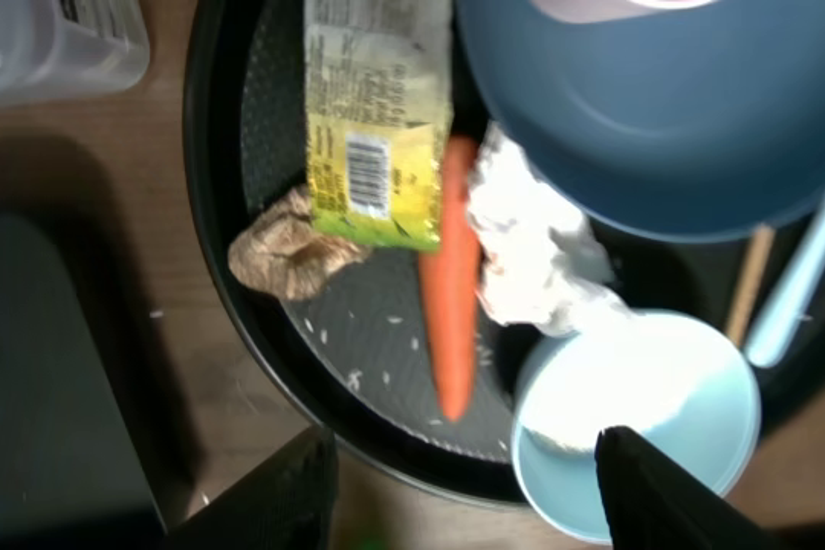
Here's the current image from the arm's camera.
offset from gripper axis to the round tray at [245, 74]: Left: 95 millimeters, then up: 57 millimeters
forward TCP travel left to the carrot: 124 millimeters
hand lateral shift for the carrot: Left: 9 millimeters
the round tray approach depth from the jaw tips: 153 millimeters
